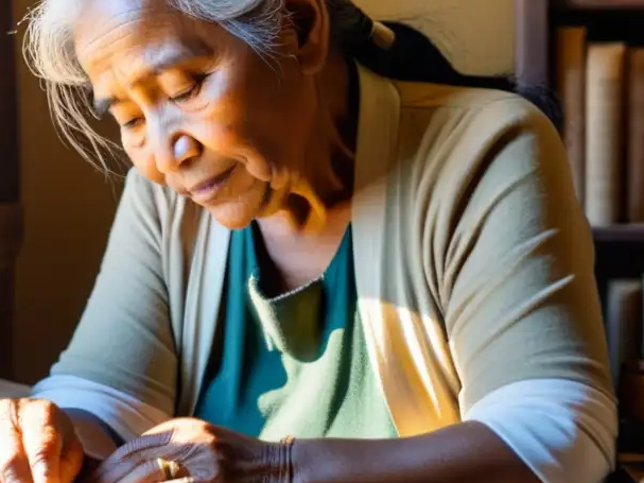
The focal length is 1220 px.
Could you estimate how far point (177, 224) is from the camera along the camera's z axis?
4.75 ft

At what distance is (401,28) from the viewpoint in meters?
1.47

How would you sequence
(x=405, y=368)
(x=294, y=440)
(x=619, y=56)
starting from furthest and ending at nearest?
1. (x=619, y=56)
2. (x=405, y=368)
3. (x=294, y=440)

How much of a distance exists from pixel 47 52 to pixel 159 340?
353mm

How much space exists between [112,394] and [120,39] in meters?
0.41

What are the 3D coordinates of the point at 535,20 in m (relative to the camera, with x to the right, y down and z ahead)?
(0.35, -0.36, 1.98)

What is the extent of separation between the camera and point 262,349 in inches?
55.3

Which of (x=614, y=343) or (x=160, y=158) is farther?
(x=614, y=343)

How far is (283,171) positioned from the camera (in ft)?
4.11

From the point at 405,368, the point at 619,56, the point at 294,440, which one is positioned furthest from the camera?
the point at 619,56

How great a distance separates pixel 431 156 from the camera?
1318 millimetres

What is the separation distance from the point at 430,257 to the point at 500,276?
11 cm

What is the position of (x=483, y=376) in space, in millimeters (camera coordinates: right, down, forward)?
(154, 129, 1175)

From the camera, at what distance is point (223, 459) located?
1046 mm

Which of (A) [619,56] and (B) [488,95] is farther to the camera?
(A) [619,56]

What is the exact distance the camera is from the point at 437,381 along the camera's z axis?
1287 mm

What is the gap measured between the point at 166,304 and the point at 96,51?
1.17 ft

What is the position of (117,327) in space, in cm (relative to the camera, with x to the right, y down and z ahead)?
(-24, 10, 141)

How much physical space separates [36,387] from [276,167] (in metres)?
0.41

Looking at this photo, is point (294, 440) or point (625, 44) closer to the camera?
point (294, 440)

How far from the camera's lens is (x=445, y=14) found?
222 centimetres

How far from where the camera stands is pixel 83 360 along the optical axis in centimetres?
139

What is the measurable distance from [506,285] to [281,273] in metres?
0.32
